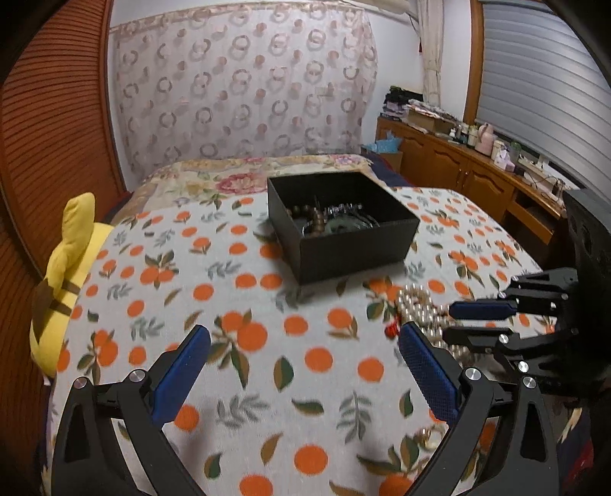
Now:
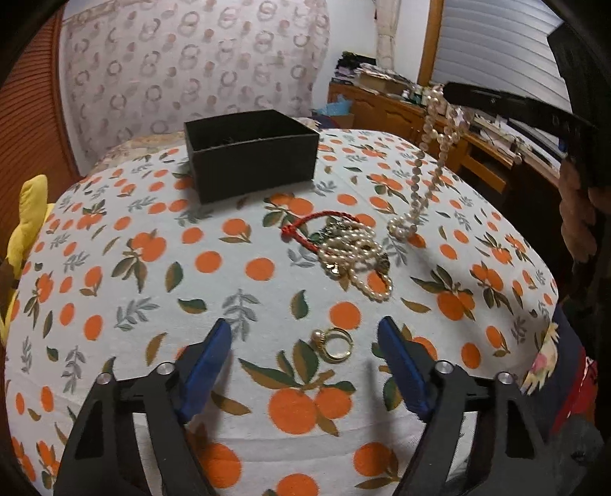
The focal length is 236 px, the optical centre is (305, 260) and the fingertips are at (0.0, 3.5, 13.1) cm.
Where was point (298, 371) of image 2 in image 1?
[403, 461]
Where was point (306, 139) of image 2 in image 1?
[408, 226]
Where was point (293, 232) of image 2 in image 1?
[395, 328]
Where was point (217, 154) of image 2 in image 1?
[323, 240]
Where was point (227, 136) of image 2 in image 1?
[311, 196]
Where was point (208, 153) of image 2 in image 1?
[315, 240]
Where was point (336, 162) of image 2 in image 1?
[419, 236]
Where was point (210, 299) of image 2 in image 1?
[326, 401]
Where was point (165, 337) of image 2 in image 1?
[281, 438]
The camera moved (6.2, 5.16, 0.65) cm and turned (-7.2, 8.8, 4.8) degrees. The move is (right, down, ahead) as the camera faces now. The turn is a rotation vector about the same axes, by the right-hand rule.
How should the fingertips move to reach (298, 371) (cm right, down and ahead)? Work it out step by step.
In image 1: (403, 461)
Lens distortion: too large to triangulate
Depth ≈ 12.1 cm
Right of the camera ≈ -0.4 cm
Down from the camera ≈ 6.2 cm
Offset = (right, down, depth) - fingertips = (-0.4, 6.2, 12.1) - (0.0, 3.5, 13.1) = (-0.4, 2.7, -1.0) cm
Between the fingers? no
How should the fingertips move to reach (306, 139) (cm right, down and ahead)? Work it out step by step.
In image 1: (408, 226)
Lens distortion: too large to triangulate
Depth ≈ 21.1 cm
Right of the camera ≈ 0.1 cm
Down from the camera ≈ -11.9 cm
Offset = (right, down, depth) - fingertips = (0.1, -11.9, 21.1) - (0.0, 3.5, 13.1) = (0.1, -15.4, 8.0) cm
Between the fingers? no
